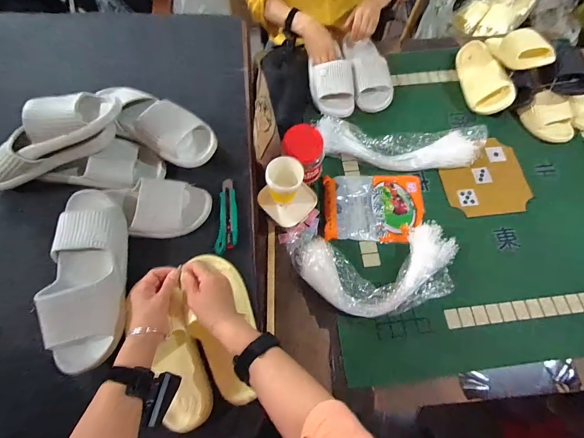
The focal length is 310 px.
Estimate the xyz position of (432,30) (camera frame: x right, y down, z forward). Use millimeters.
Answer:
(516, -689, 1140)

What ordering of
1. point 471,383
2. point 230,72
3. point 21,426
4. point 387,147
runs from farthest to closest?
point 230,72 → point 387,147 → point 471,383 → point 21,426

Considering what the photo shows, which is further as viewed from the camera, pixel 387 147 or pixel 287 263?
pixel 387 147

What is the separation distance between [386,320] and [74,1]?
1343 mm

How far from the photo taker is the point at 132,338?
1.422ft

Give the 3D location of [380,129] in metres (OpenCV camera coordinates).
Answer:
(0.237, -0.239, 0.829)

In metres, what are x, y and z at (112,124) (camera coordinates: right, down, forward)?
(-0.343, -0.181, 0.597)

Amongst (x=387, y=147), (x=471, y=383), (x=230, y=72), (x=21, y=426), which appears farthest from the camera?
(x=230, y=72)

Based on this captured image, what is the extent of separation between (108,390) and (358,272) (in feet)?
1.643

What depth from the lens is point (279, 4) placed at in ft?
2.860

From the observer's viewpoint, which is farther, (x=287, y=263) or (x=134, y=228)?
(x=287, y=263)

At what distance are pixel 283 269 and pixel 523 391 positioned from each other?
21.38 inches

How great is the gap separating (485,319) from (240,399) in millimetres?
527

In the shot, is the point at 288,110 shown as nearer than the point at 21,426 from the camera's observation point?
No

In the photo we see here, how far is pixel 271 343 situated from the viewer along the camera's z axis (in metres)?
0.419

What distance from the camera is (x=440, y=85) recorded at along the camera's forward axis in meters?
0.920

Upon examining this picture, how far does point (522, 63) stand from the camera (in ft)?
2.532

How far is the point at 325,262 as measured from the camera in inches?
25.63

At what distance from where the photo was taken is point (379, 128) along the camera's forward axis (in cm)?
83.1

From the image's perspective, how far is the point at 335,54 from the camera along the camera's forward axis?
0.856 meters

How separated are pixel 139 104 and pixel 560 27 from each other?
1286 mm

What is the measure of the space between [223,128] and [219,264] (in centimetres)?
52.3

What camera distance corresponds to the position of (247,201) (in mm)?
649
